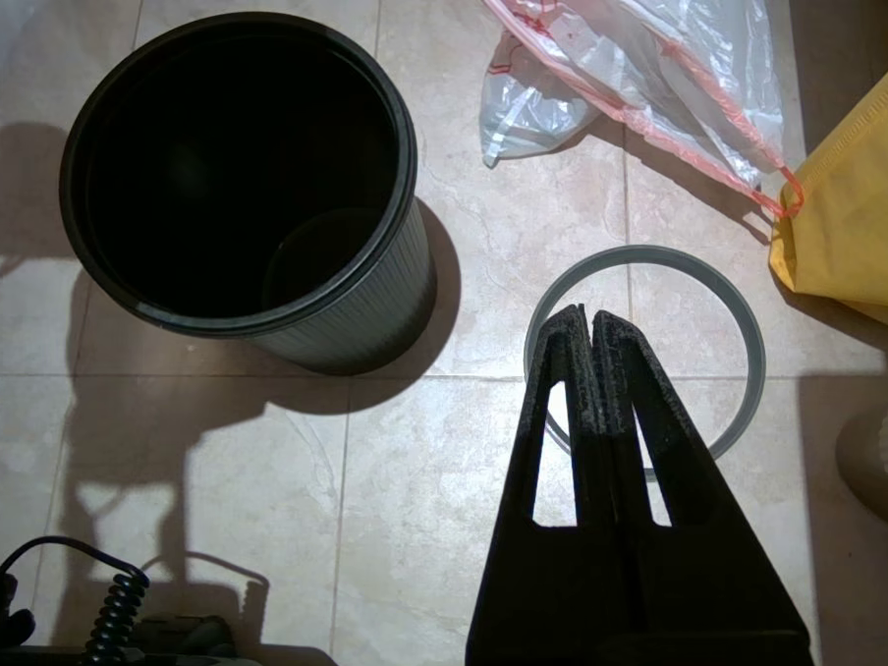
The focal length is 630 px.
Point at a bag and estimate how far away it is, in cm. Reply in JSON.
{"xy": [657, 62], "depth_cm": 59.9}
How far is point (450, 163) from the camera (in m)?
0.726
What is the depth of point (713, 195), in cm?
70.9
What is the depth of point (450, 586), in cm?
62.1
